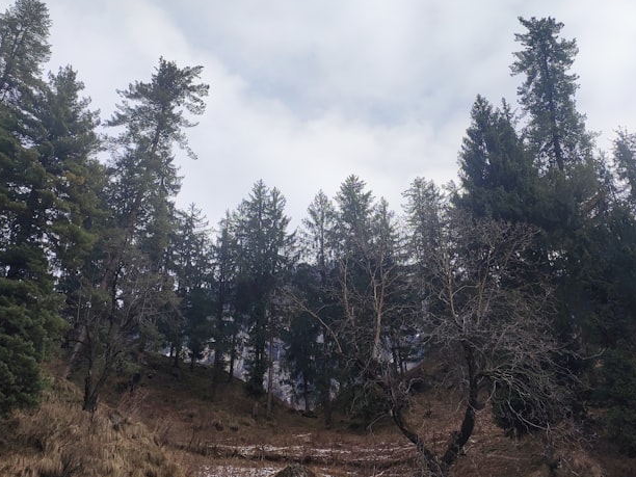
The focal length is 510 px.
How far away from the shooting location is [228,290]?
41119 millimetres

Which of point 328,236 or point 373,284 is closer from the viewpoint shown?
point 373,284

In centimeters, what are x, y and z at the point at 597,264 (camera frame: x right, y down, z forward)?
(1040, 94, 1885)

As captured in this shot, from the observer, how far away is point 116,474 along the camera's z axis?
14.4 meters

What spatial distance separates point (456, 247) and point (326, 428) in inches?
813

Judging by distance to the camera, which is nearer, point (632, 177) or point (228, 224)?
point (632, 177)

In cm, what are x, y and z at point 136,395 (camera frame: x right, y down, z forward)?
(-845, 726, 2459)

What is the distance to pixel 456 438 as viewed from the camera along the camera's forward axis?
13.2 m

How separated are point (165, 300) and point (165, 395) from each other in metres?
18.6

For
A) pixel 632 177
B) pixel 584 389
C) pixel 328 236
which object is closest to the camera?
pixel 584 389

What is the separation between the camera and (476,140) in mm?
22795

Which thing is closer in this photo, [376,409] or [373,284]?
[373,284]

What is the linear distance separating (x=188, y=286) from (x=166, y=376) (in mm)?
6829

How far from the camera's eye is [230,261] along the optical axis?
136 feet

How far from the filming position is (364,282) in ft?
67.1

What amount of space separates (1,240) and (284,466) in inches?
553

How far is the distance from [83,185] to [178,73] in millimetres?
13503

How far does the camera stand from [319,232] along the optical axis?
39.2 metres

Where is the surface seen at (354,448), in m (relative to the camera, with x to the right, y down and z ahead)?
(1.89, 10.51, 26.50)

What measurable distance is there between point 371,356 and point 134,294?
9431 mm

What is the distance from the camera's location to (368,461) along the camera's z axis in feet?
75.9

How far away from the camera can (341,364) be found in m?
33.8

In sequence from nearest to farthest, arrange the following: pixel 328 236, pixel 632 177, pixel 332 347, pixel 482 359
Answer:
1. pixel 482 359
2. pixel 632 177
3. pixel 332 347
4. pixel 328 236
